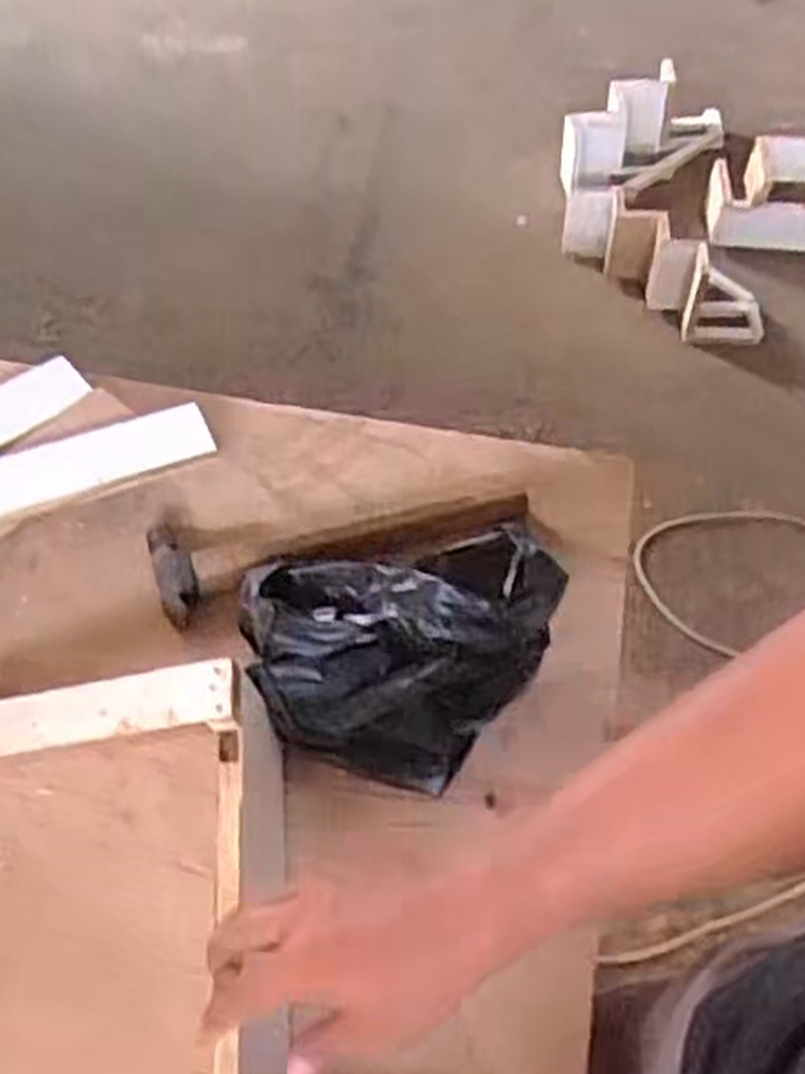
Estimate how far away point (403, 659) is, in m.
0.74
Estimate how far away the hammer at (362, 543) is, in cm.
88.8
